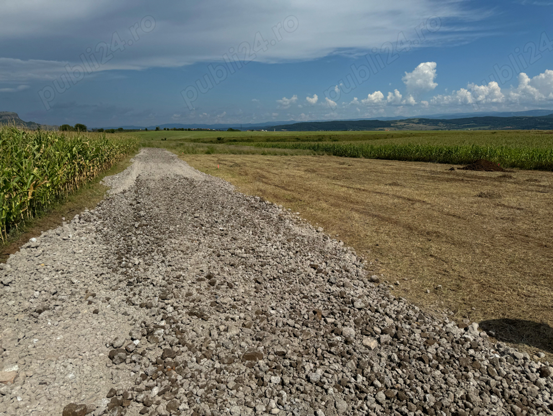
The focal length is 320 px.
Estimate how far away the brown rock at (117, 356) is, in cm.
423.0
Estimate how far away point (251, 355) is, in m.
4.277
